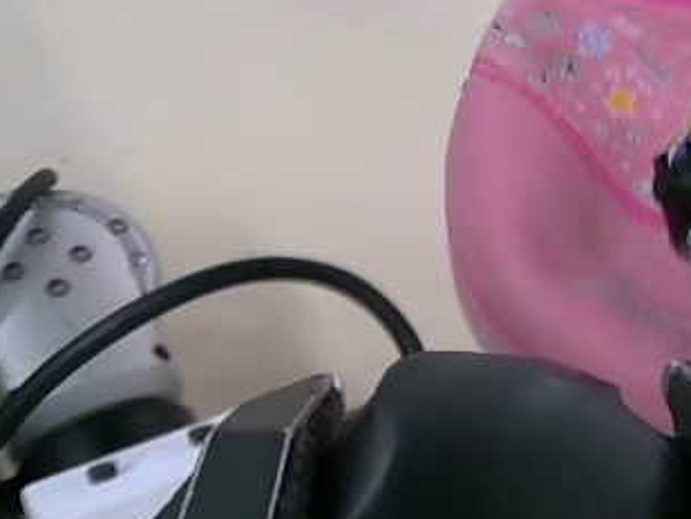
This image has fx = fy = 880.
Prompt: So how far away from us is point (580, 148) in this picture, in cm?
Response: ~24.7 centimeters

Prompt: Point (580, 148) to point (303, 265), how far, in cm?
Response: ~8.6 centimeters

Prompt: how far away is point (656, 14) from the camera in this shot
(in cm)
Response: ~24.5 centimeters

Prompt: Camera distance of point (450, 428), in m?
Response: ~0.078 meters

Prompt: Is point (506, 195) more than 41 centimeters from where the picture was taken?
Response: No

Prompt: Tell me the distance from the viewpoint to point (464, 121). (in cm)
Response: ~26.6 centimeters

